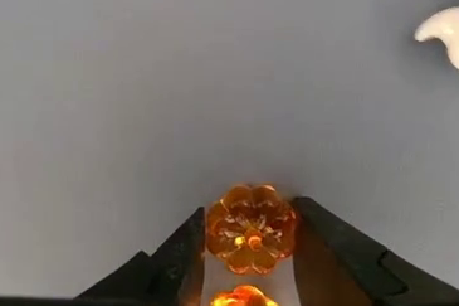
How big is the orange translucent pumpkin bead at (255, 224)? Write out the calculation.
True span ≈ 2.1 cm
Edges: (221, 260), (282, 198)
Span in the image = √((282 − 221)² + (260 − 198)²) = 87 px
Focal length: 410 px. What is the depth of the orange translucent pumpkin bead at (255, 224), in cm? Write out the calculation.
Distance = focal length × true span ÷ span in the image = 410 × 2.1 ÷ 87 = 9.9 cm
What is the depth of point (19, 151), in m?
0.106
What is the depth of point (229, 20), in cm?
9.5
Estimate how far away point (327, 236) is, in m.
0.080
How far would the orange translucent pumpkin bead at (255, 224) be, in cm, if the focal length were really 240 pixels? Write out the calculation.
Distance = focal length × true span ÷ span in the image = 240 × 2.1 ÷ 87 = 5.8 cm
